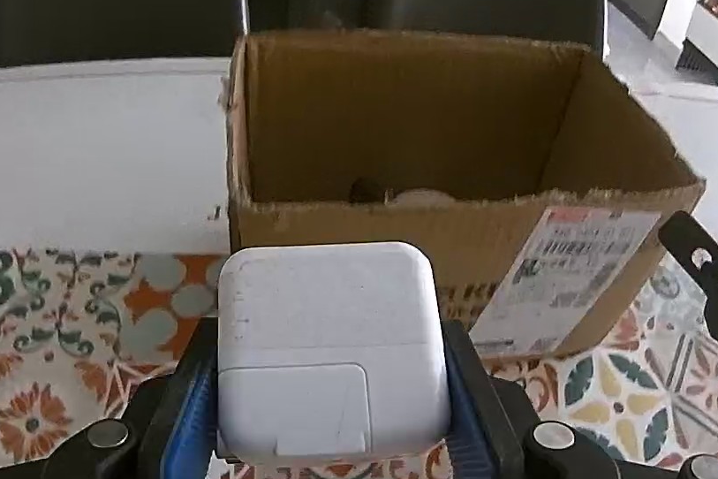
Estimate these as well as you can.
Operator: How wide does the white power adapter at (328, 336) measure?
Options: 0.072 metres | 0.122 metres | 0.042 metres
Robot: 0.042 metres
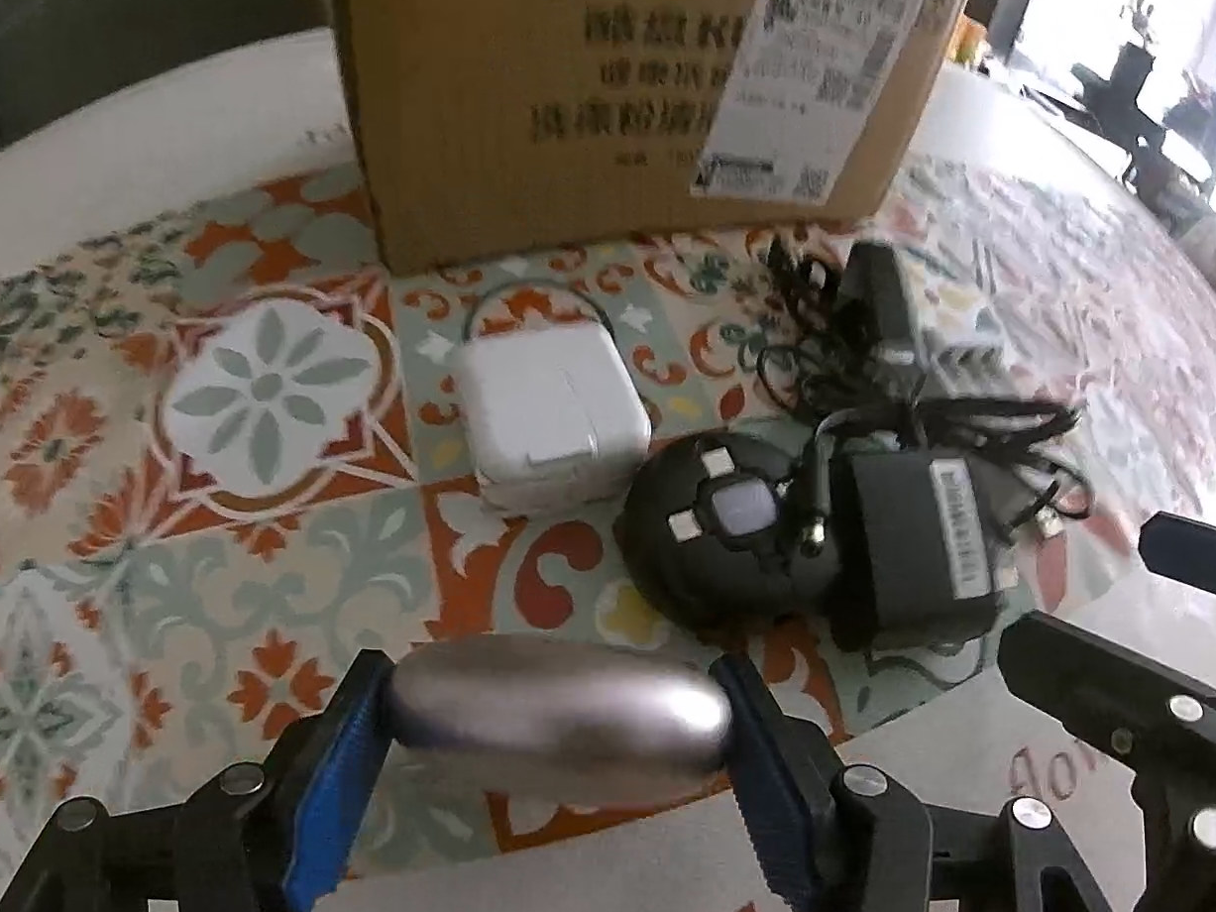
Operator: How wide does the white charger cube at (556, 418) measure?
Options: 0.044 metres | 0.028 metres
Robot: 0.044 metres
